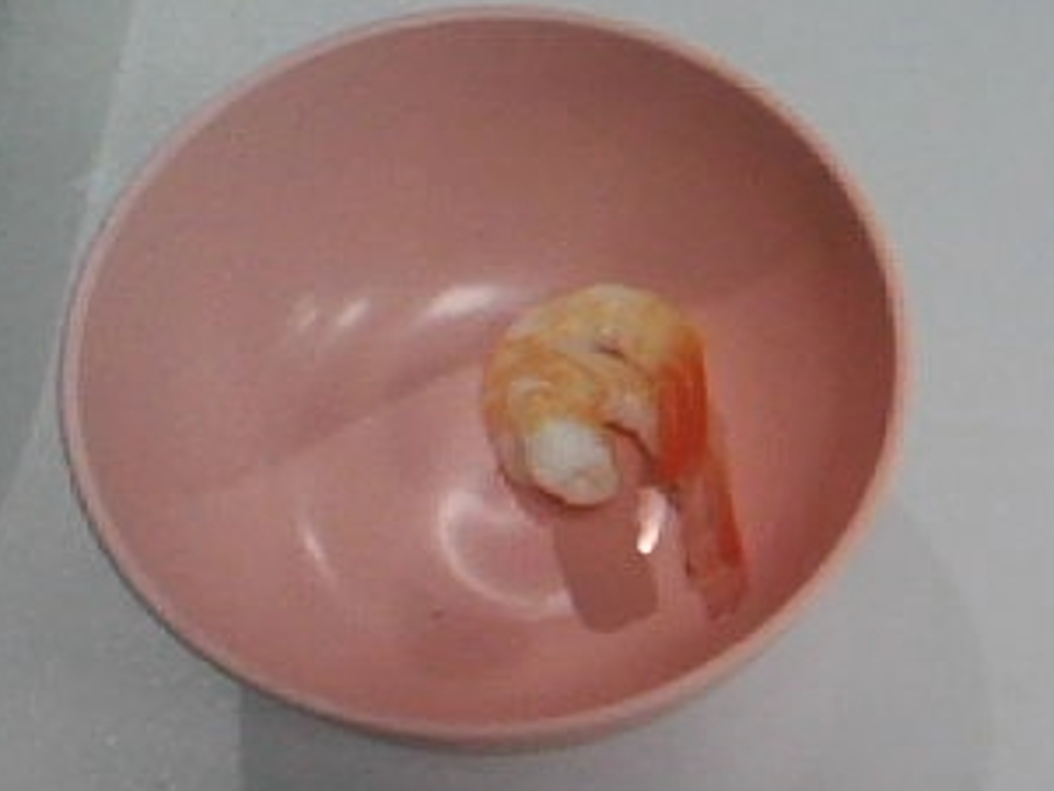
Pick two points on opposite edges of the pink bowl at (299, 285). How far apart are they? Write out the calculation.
True span ≈ 13.2 cm
Opposite edges: (77, 293), (891, 456)
Apparent span = √((891 − 77)² + (456 − 293)²) = 830 px
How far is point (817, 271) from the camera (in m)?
0.30
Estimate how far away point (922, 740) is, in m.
0.32
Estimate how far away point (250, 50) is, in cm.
37.0
